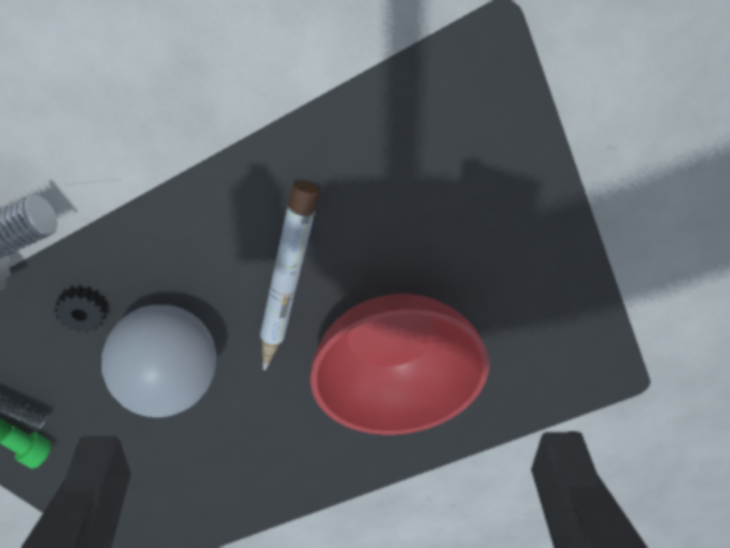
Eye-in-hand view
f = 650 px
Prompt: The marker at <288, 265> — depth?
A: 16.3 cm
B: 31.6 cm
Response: B

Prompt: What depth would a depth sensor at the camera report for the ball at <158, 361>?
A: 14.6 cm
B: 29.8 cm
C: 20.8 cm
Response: B

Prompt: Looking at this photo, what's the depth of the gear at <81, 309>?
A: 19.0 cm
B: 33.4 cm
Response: B

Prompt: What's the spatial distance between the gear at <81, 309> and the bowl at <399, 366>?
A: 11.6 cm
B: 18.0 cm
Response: B

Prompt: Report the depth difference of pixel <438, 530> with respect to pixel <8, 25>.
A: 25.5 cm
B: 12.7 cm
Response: A

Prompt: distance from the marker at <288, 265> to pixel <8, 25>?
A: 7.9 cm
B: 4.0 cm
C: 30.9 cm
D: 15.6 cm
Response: D

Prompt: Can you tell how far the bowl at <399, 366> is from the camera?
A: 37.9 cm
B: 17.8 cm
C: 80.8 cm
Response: A

